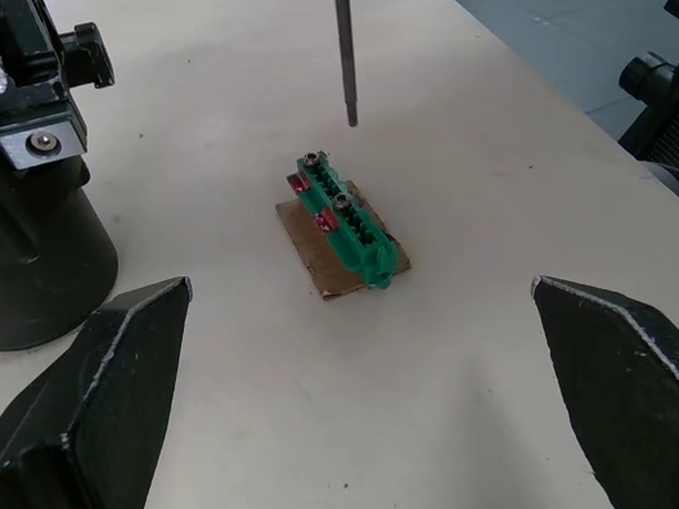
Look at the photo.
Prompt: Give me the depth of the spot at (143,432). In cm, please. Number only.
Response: 7.3

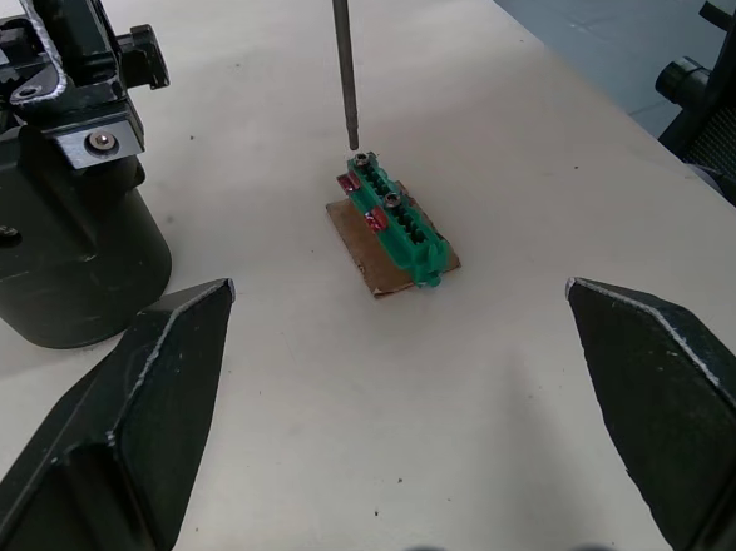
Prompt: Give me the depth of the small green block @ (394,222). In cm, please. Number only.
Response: 13.9

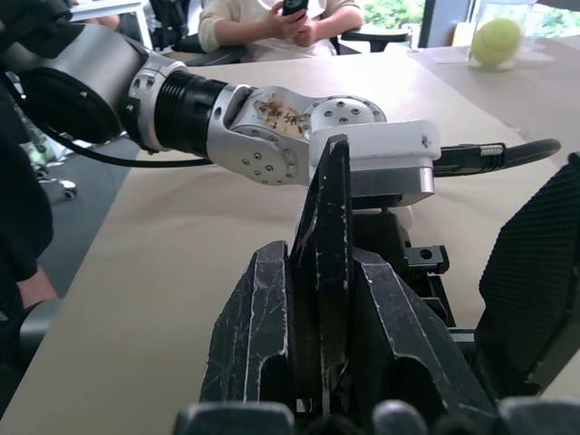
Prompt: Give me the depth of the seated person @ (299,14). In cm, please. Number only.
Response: 104.7

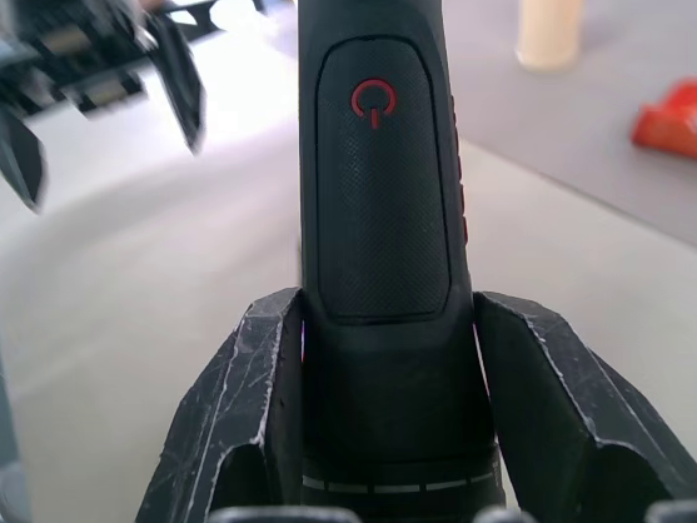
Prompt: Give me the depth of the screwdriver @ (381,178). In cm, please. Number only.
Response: 9.0

